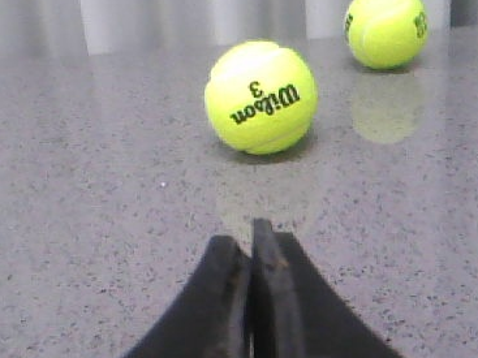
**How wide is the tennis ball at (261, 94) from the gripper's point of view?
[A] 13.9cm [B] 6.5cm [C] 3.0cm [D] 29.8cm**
[B]

